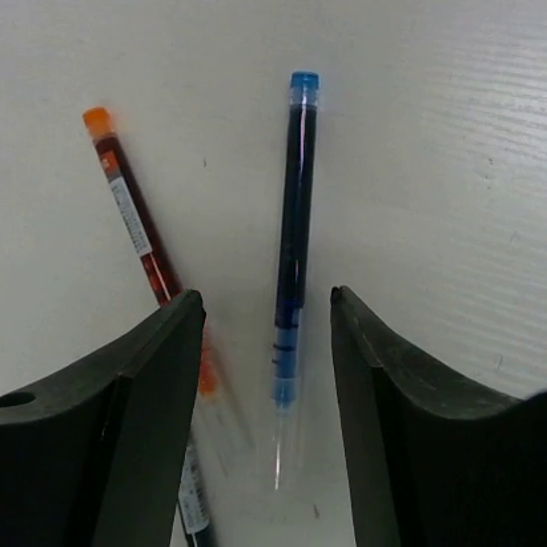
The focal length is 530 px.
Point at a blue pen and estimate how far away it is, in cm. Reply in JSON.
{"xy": [304, 81], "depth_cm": 17.3}
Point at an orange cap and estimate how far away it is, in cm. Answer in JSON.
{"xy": [97, 117], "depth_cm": 19.4}
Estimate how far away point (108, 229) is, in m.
0.200
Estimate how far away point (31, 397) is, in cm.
7.6
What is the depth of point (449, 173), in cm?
16.8
